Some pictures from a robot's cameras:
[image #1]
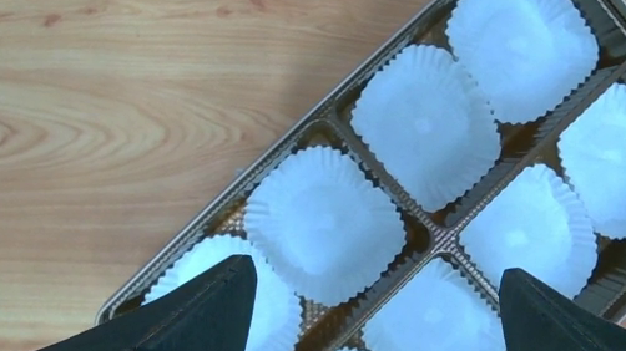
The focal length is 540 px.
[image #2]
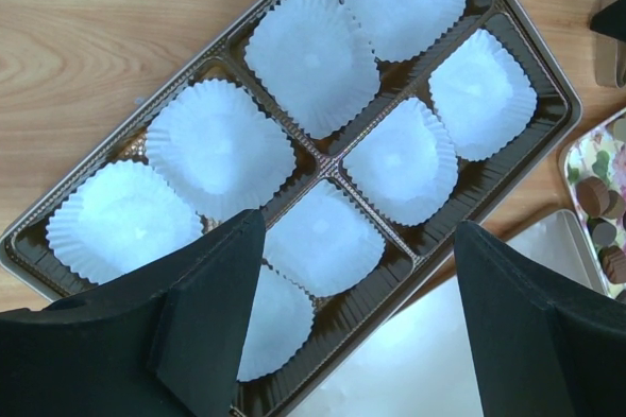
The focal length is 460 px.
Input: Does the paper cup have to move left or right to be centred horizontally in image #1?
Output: left
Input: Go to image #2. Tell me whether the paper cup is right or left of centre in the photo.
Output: left
